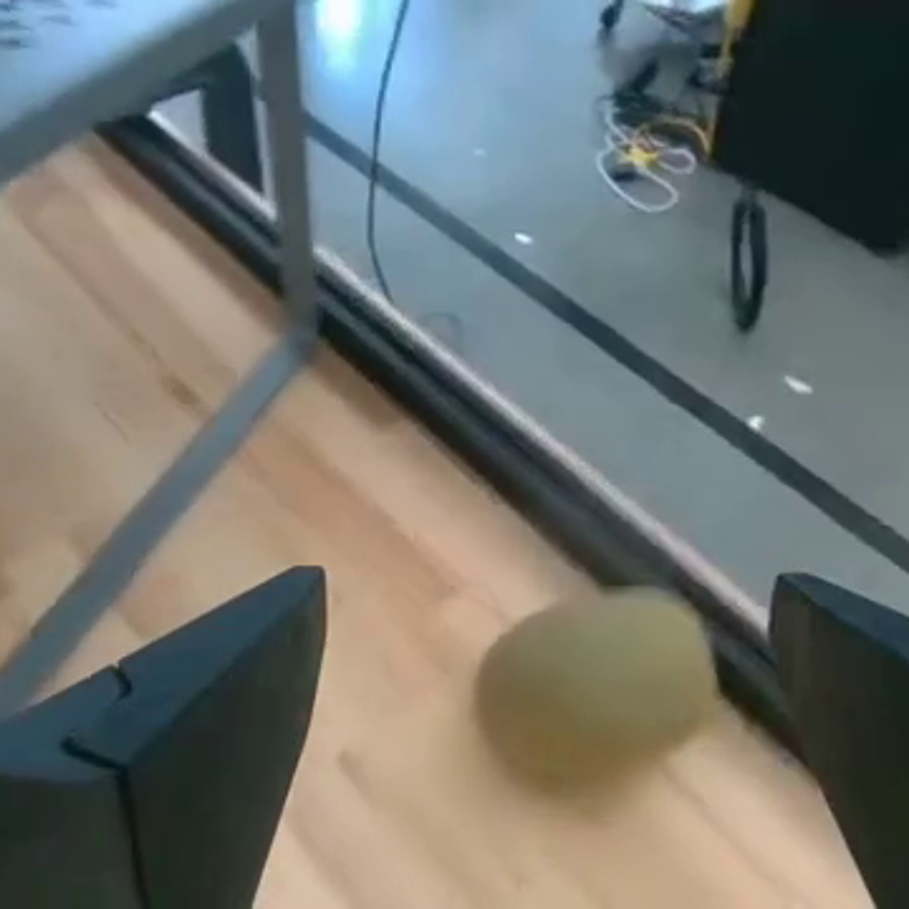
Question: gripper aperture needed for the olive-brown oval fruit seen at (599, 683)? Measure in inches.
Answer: 2.1

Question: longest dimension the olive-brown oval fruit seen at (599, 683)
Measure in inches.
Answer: 2.9

